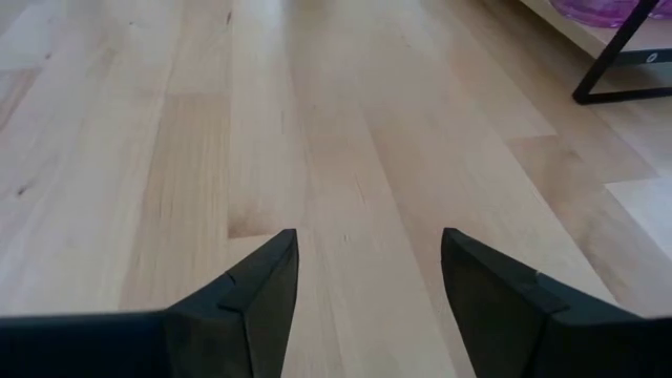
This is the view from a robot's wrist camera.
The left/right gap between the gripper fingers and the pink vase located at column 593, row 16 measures 19.4 centimeters right.
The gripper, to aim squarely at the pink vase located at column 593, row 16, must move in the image up.
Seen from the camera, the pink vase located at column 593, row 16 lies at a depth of 27.1 centimeters.
